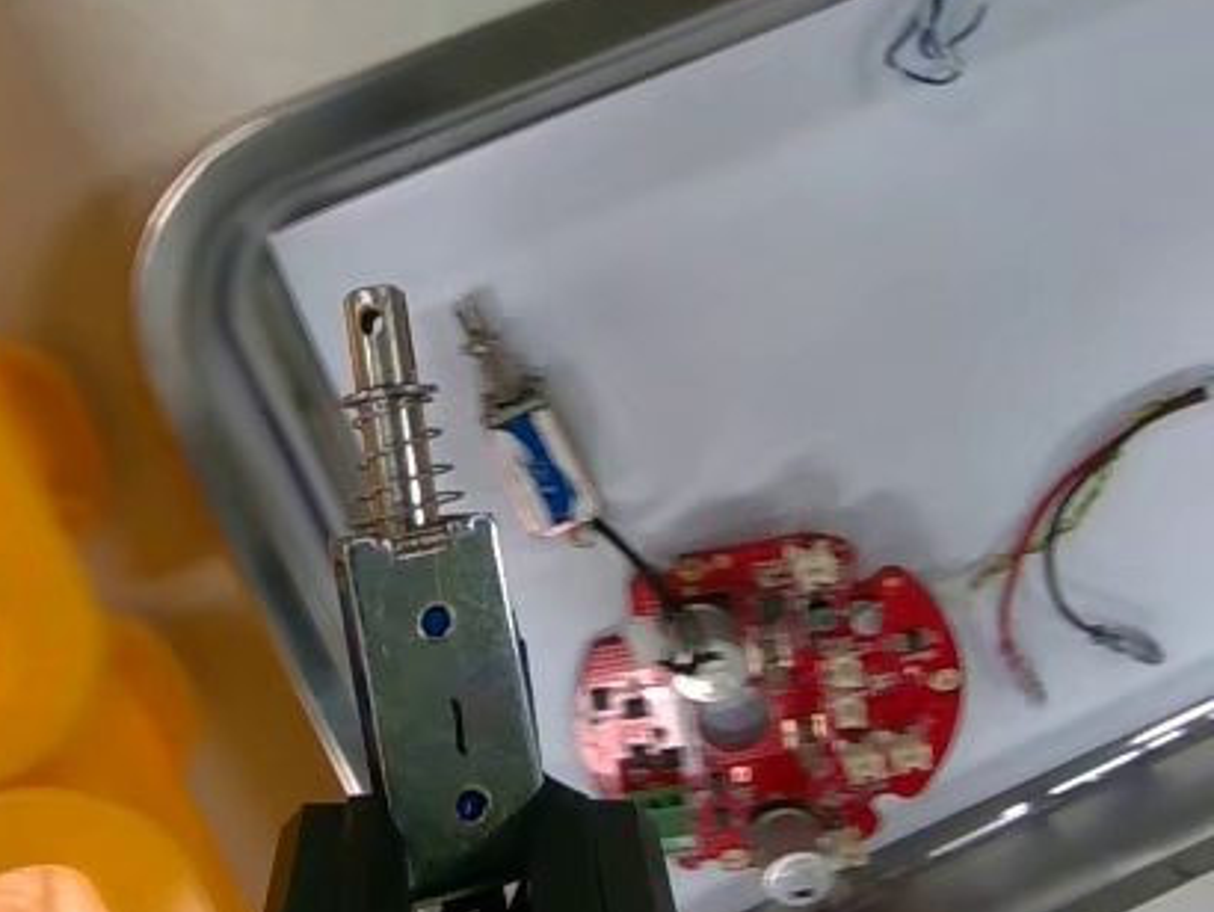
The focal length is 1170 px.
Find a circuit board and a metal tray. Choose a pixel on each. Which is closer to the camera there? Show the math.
Circuit board: at (827, 694), depth ≈ 26.8 cm
Metal tray: at (267, 439), depth ≈ 22.2 cm
Depths: 22.2 < 26.8
Answer: metal tray
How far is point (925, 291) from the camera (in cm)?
25.8
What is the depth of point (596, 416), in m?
0.252
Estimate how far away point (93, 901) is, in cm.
26.2
